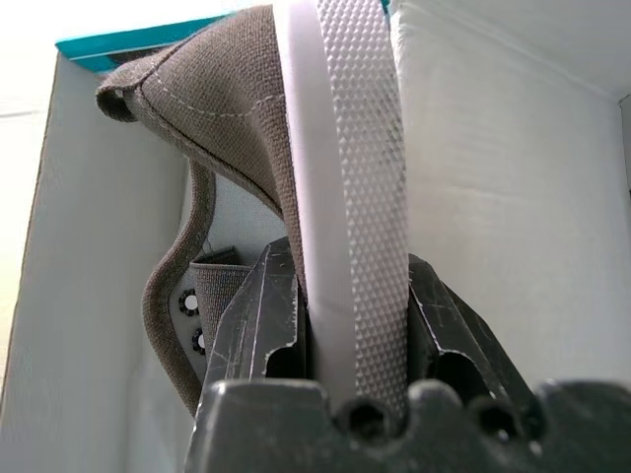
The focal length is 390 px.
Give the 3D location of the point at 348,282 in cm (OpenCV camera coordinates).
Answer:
(0.6, 0.7, 6.2)

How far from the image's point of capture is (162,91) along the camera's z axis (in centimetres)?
8.9

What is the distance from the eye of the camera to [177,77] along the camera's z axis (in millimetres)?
87

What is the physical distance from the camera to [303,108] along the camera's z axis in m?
0.063

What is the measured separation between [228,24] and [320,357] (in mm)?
71

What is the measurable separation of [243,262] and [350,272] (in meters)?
0.074

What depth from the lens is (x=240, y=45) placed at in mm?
78

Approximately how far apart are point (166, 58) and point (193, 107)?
17 millimetres

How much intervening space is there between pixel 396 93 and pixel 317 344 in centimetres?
4.4

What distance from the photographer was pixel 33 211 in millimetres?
155

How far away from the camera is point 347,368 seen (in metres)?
0.063

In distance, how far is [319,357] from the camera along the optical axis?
0.065 metres

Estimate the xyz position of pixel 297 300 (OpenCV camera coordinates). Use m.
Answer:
(-0.002, 0.011, 0.067)

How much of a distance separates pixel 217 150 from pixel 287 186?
2.7cm

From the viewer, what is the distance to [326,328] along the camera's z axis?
6.4 cm

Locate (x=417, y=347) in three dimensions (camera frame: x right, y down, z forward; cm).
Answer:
(1.7, 1.8, 6.3)

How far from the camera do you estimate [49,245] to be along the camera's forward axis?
6.38 inches
